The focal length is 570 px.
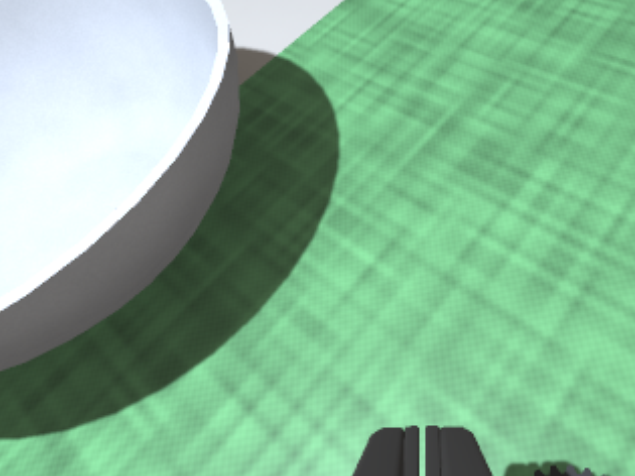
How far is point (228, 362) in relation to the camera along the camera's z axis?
0.147 meters

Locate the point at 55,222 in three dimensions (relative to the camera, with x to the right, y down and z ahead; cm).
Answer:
(-7.5, -0.6, 19.1)

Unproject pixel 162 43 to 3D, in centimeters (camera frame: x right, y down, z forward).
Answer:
(-4.9, -6.3, 18.9)

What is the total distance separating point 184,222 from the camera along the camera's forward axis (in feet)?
0.447

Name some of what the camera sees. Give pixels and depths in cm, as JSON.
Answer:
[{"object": "bowl", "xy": [5, 180], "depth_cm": 20.5}]

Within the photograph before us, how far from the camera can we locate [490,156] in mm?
150

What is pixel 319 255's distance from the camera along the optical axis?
0.154 m

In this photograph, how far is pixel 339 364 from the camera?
0.136 metres

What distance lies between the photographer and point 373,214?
15.4 cm

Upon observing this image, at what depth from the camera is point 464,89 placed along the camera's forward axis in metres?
0.167

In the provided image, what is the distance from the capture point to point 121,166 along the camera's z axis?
196 millimetres
